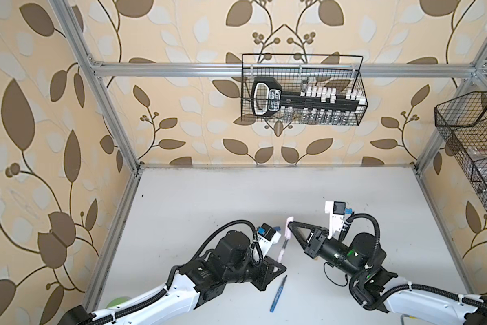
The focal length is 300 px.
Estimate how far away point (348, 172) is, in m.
1.215
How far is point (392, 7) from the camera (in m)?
0.810
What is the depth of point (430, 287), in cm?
54.1
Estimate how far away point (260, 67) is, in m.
0.912
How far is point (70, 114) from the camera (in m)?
0.865
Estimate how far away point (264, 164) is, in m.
1.251
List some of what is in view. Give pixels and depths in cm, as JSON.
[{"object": "black socket tool set", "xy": [267, 97], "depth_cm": 84.8}]
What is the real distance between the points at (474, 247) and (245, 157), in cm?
85.5
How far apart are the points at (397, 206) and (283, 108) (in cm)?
57.2
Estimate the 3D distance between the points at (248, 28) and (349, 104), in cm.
35.8
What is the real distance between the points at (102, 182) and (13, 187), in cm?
38.8
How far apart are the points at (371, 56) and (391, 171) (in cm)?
47.5
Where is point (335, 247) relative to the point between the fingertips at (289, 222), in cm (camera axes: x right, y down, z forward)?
9.8, 5.3, -6.5
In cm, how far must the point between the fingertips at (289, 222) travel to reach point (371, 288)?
24.1
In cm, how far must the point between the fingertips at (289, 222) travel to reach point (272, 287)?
25.5
